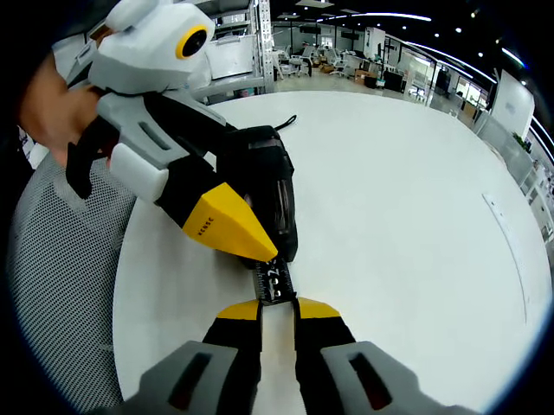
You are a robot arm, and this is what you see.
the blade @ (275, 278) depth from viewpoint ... 0.118 meters.
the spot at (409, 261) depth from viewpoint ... 0.133 meters.
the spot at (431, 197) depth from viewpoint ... 0.177 meters.
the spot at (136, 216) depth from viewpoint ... 0.180 meters.
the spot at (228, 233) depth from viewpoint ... 0.085 meters.
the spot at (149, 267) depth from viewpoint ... 0.140 meters.
